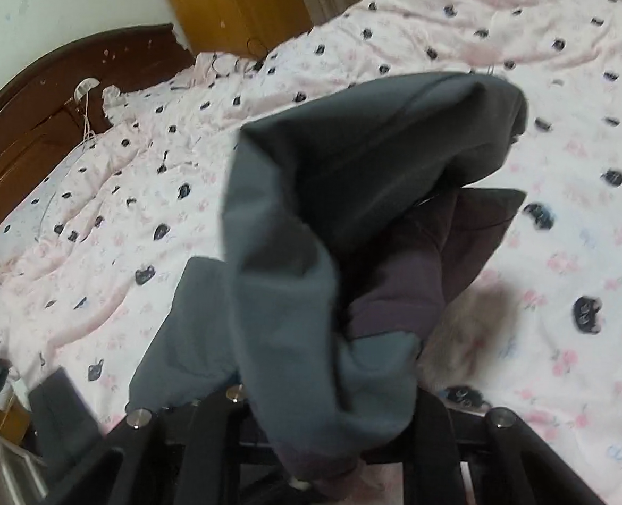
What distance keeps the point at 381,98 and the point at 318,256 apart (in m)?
0.041

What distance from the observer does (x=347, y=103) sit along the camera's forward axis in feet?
0.233

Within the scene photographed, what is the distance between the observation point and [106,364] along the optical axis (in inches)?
14.33

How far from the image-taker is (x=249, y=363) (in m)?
0.068

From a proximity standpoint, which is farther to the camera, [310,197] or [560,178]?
[560,178]

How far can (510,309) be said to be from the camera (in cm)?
16.9

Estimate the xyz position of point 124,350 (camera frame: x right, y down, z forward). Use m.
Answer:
(-0.242, 0.128, 0.361)

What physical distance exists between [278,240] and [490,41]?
53.2 cm

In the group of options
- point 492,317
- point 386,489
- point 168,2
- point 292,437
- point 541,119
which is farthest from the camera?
point 168,2

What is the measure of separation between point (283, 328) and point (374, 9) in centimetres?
77.8

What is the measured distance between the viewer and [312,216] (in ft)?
0.266

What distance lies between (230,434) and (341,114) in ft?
0.270

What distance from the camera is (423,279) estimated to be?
0.086 meters

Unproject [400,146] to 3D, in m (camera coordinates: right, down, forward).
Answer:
(0.022, -0.026, 0.076)

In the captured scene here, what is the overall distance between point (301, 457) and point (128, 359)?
369mm

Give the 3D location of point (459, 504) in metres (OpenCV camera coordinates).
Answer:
(0.027, 0.047, 0.043)

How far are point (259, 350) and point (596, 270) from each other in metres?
0.204

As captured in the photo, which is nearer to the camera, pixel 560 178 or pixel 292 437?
pixel 292 437

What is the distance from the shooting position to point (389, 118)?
2.82 inches

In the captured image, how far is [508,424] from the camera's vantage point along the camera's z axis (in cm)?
6.4

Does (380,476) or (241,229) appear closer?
(241,229)

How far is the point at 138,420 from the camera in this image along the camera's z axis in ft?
0.229

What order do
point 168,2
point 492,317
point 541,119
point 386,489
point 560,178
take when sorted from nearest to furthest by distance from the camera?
point 386,489
point 492,317
point 560,178
point 541,119
point 168,2
